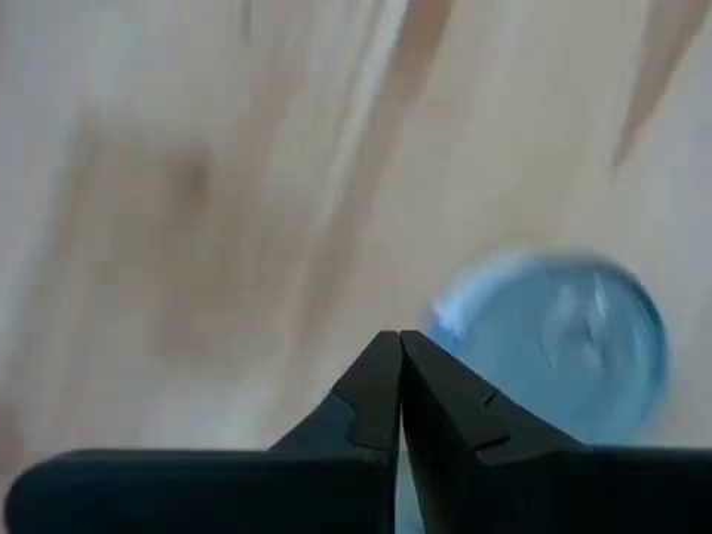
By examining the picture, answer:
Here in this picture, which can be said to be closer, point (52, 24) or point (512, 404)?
point (512, 404)

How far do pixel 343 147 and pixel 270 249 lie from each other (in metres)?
0.04

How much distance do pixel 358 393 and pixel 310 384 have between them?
0.368 feet

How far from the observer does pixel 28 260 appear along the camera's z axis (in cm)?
15.5

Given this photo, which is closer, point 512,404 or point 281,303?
point 512,404

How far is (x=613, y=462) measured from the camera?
3.5 centimetres

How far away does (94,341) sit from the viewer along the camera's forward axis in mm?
163

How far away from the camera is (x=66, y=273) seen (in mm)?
158

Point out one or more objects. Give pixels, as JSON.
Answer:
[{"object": "blurred tin", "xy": [556, 349]}]

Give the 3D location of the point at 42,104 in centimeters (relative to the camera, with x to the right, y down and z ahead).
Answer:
(-9.9, -5.1, 15.1)

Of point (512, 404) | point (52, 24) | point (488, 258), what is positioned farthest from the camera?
point (488, 258)

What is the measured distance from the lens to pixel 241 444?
0.584ft

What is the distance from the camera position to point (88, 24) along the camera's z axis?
15.1cm

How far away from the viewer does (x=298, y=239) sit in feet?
0.57

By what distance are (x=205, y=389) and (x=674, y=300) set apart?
20.2 centimetres

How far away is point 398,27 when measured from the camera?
0.17m

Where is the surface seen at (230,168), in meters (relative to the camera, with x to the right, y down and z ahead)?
(-0.043, -0.034, 0.165)

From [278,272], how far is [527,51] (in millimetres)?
126
